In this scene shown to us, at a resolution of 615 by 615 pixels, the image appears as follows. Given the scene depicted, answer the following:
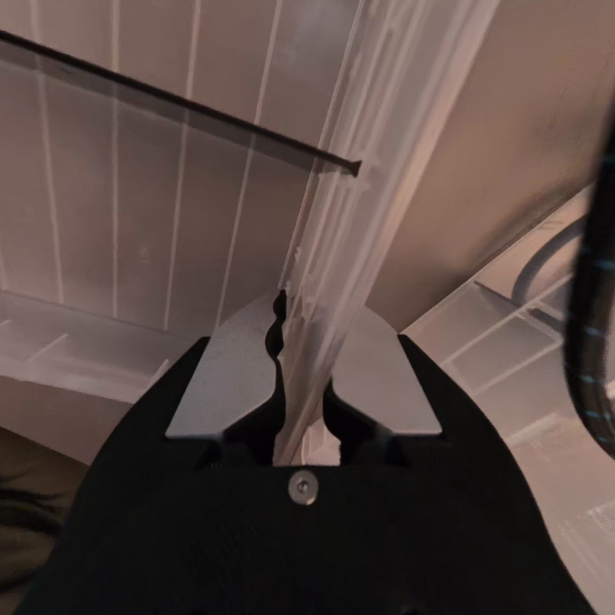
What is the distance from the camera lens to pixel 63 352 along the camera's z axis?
0.620 feet

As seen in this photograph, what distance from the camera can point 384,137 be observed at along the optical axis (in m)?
0.07

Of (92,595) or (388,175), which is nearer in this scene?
(92,595)

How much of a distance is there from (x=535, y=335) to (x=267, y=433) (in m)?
0.11

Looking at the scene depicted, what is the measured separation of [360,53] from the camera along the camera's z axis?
0.379 ft

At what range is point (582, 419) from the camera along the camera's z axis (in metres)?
0.07

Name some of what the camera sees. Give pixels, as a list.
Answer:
- black braided HDMI cable (592, 299)

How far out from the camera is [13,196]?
5.83 inches

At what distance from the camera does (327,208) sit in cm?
11.2

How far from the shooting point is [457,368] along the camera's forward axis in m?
0.13

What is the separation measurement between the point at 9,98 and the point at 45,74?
2.4 cm

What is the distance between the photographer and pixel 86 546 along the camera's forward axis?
0.150 ft

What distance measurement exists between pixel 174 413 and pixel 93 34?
17.4 cm

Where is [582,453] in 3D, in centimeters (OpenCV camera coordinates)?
(20.0, 10.6, 18.8)

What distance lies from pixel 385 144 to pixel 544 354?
3.89 inches

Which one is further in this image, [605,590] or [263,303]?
[605,590]

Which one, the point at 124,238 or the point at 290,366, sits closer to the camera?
the point at 290,366

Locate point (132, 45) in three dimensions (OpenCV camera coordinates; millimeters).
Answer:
(-82, -122, 120)
